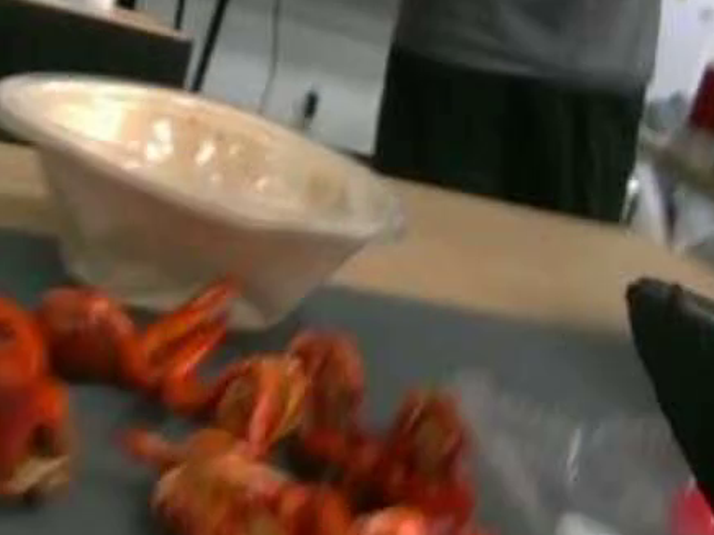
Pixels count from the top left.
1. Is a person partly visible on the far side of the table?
Yes, a person is partly visible on the far side of the table.
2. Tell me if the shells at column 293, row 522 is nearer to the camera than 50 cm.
yes
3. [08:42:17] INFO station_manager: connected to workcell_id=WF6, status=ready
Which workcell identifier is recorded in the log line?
WF6
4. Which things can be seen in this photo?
The photo shows a pale bowl, a pile of red-orange shellfish pieces, clear plastic, a table with a dark grey covering, and part of a person.
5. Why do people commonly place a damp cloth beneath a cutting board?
A damp cloth helps to keep the cutting board from slipping during use.
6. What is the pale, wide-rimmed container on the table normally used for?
Holding food
